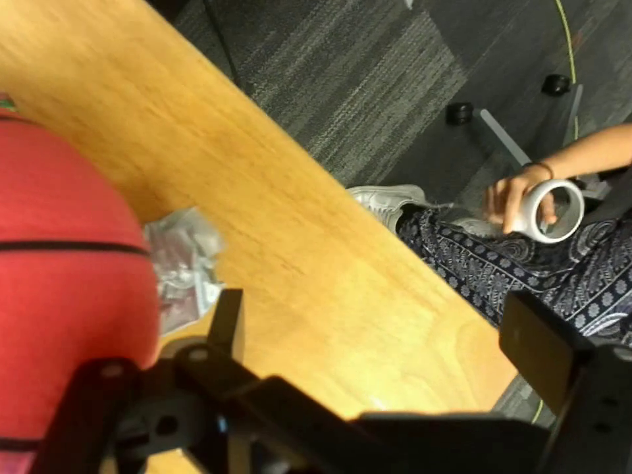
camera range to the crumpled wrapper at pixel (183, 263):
19cm
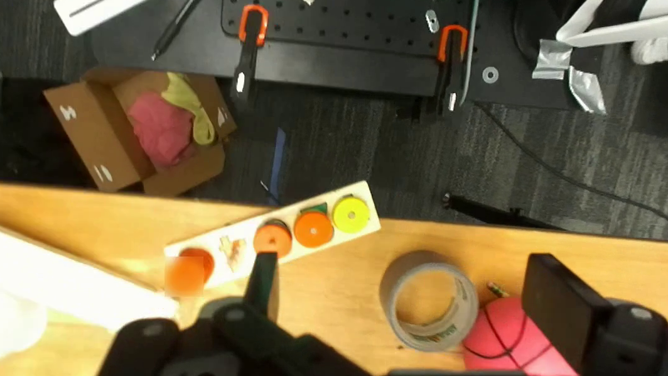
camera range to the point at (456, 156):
140cm
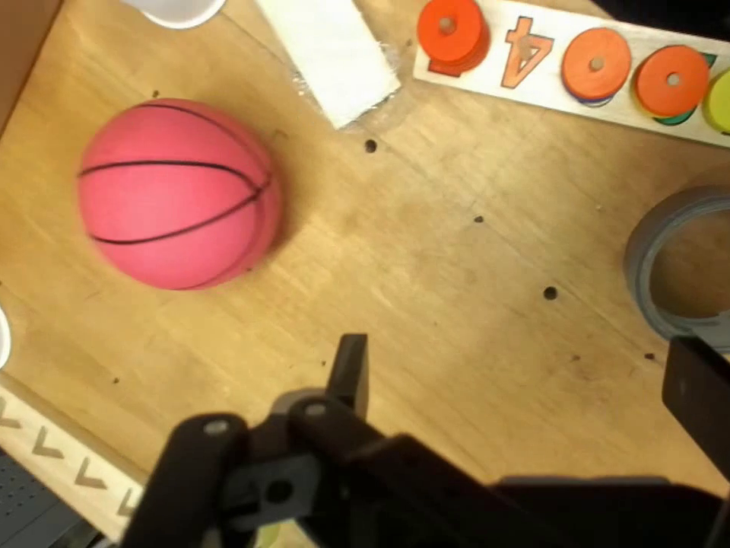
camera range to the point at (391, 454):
9cm
